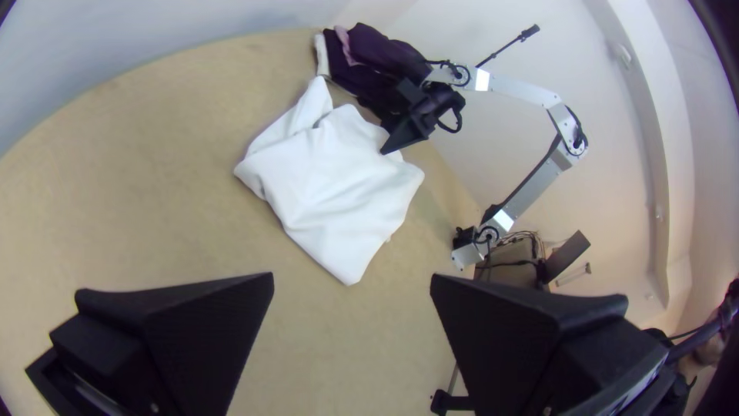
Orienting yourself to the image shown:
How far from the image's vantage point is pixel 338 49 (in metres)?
0.505

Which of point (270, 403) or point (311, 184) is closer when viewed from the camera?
point (270, 403)

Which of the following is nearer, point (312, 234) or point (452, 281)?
point (452, 281)

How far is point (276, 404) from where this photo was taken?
0.229 m

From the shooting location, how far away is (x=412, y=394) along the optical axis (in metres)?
0.344

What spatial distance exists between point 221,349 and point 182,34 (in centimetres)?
52.9

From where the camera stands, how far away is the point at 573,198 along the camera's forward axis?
154.9 centimetres

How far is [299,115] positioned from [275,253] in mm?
212

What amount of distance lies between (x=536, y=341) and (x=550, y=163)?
536 mm

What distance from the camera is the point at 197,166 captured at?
0.936 feet

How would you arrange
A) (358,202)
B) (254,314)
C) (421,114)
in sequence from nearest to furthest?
(254,314)
(358,202)
(421,114)

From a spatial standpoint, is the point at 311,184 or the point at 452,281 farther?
the point at 311,184

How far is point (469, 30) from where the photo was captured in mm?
1312

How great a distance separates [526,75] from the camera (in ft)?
4.213

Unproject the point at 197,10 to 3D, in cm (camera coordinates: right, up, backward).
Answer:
(-27.4, 36.2, -30.8)

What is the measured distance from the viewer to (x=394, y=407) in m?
0.314

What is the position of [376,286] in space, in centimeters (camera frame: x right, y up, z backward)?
(3.8, -11.1, -39.1)

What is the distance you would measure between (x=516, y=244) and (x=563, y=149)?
73.6 centimetres

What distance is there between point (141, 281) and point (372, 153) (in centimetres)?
40.4

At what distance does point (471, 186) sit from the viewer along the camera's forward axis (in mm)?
1921

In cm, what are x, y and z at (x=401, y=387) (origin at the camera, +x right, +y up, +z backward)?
(7.7, -26.5, -33.8)

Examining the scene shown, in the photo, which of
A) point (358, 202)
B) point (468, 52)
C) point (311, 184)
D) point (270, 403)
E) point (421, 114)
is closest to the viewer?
point (270, 403)

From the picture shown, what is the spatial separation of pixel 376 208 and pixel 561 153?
15.42 inches
